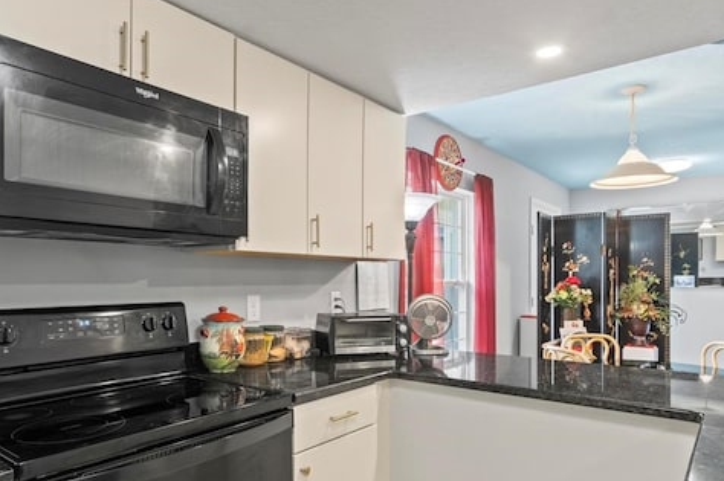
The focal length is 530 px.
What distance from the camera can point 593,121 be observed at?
13.8 ft

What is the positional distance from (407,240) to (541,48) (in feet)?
3.86

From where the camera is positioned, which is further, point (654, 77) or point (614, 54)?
point (654, 77)

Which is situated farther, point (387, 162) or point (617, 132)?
point (617, 132)

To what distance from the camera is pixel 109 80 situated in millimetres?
1440

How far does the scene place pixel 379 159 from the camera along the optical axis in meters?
2.56

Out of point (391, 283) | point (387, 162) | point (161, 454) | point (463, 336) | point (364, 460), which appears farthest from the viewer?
point (463, 336)

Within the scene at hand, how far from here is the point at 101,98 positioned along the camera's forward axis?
1.42m

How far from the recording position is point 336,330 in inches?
91.3

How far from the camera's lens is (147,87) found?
1.53 metres

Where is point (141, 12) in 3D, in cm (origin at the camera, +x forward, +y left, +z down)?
(159, 66, -67)

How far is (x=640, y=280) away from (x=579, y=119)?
1649mm

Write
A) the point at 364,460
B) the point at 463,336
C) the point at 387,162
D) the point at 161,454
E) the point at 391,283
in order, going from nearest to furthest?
the point at 161,454 → the point at 364,460 → the point at 387,162 → the point at 391,283 → the point at 463,336

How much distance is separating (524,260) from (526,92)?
246 cm

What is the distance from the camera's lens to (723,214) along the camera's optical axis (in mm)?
6146

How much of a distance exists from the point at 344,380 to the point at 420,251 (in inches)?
76.9

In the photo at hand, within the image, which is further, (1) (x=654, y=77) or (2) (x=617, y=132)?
(2) (x=617, y=132)

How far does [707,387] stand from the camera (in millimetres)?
1745

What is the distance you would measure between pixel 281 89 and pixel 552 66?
1.11 metres

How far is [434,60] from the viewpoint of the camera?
216 centimetres

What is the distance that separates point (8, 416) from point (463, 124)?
11.8 feet

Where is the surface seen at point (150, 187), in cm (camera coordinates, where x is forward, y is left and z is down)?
(153, 62, -15)

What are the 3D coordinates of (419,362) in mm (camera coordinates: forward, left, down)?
(2235, -242, 522)
